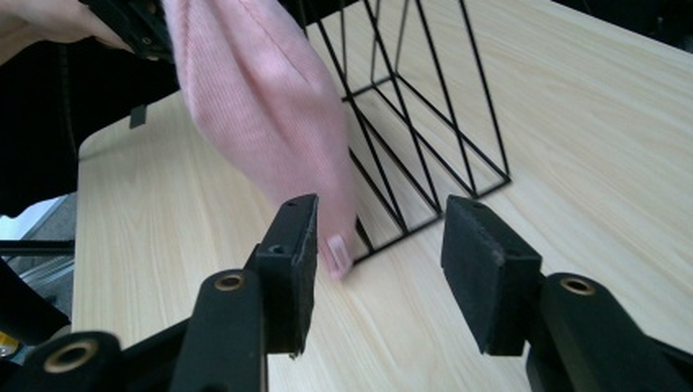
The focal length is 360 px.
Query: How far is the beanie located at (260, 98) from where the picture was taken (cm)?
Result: 18.5 centimetres
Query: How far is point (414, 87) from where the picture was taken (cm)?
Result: 38.5 centimetres
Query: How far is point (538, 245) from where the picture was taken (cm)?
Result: 25.2 centimetres
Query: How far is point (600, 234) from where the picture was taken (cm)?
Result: 24.7 centimetres
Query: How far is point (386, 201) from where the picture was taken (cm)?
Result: 30.1 centimetres
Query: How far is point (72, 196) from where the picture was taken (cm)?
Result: 145.2 centimetres
